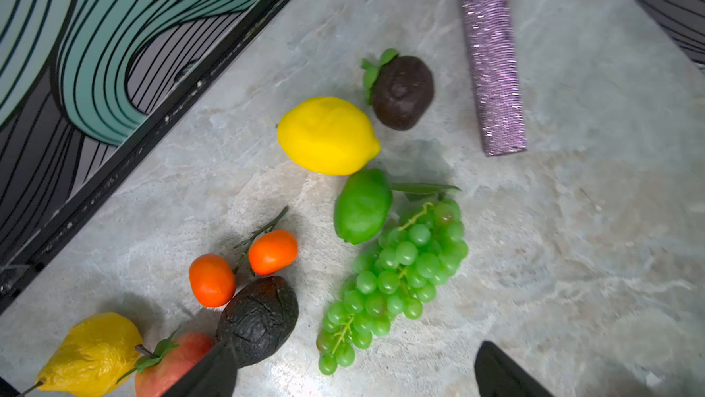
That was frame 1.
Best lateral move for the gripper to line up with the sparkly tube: right.
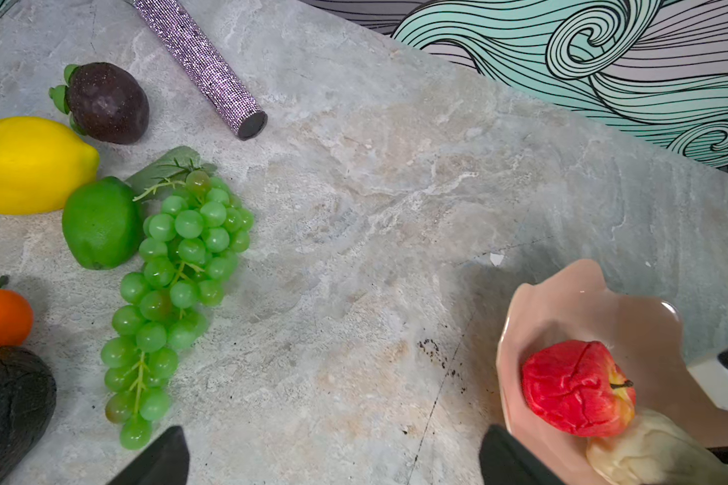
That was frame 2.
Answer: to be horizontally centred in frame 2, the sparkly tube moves right.
